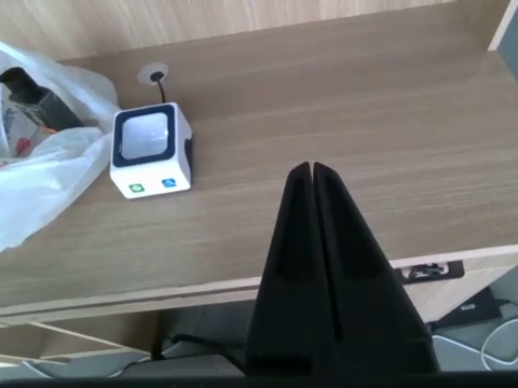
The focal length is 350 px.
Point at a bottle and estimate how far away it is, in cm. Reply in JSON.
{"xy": [33, 98], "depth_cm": 46.2}
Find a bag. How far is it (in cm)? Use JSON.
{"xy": [7, 198], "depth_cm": 41.0}
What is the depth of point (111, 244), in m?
0.44
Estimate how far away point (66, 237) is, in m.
0.45
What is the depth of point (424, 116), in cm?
51.3
